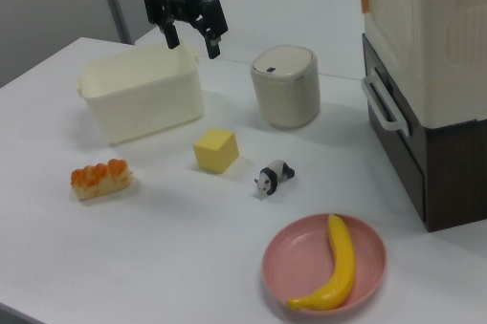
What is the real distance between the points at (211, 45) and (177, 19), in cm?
7.1
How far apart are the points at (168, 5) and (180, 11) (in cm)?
2.5
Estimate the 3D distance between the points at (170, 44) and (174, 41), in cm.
1.0
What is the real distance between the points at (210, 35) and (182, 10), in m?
0.059
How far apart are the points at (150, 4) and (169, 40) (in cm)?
6.9
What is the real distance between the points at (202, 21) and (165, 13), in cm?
6.8
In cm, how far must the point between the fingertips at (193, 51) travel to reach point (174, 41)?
4.4
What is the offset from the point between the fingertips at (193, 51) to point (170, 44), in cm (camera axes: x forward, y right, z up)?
1.2, -4.1, 1.2
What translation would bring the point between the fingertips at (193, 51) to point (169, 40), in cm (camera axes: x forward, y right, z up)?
0.8, -4.2, 1.9
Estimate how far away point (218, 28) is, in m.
0.911
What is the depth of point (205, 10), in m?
0.886
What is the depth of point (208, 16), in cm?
88.9
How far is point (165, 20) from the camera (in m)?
0.945
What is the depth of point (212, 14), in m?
0.890
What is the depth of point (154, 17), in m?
0.966
